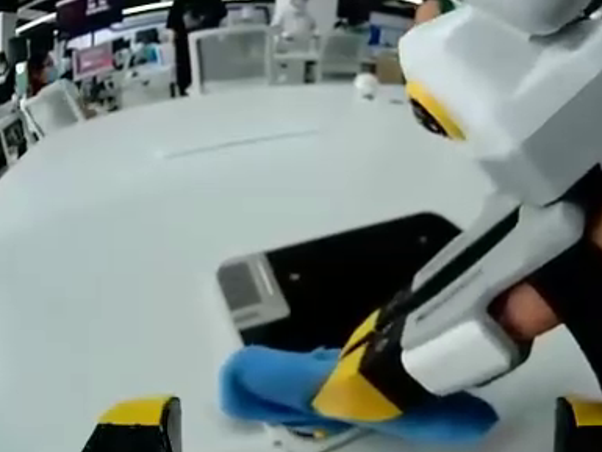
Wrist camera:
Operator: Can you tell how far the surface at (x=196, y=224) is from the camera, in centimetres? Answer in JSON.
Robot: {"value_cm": 32.9}
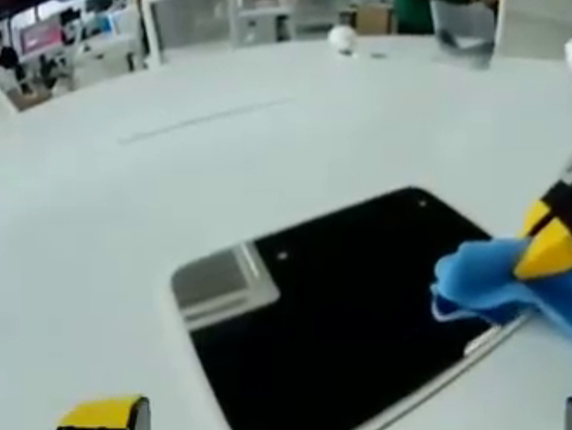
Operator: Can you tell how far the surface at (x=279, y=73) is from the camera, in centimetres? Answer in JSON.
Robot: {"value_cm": 75.1}
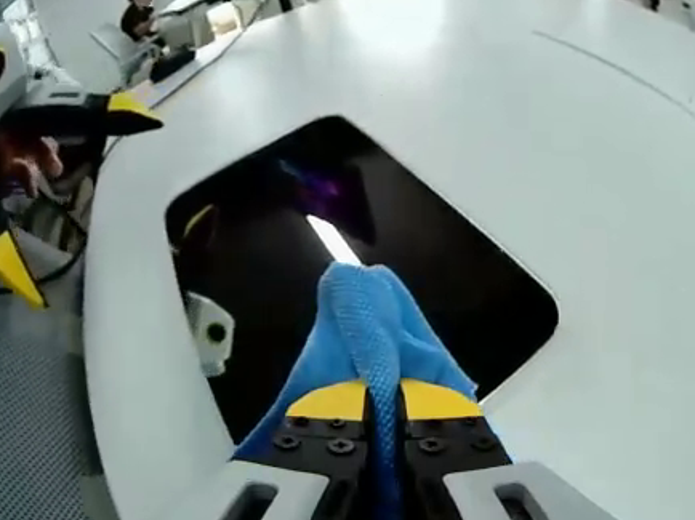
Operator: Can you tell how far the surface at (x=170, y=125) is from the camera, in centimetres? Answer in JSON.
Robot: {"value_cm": 33.6}
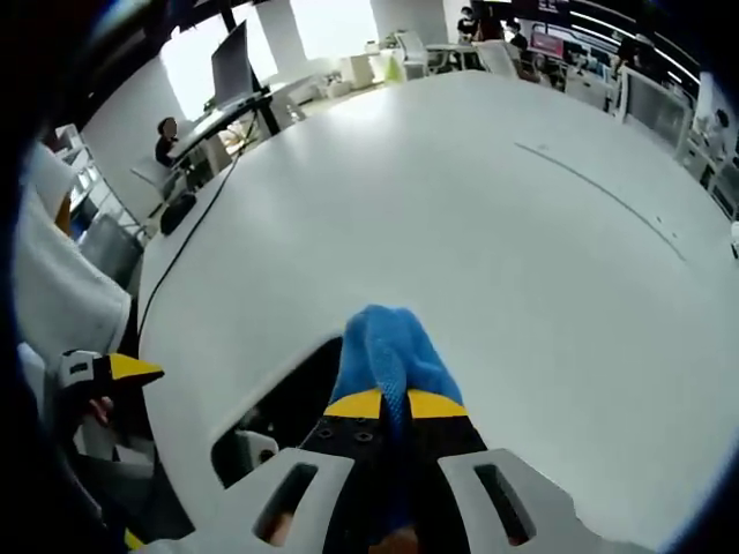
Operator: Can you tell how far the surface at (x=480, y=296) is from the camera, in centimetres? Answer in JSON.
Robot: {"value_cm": 15.9}
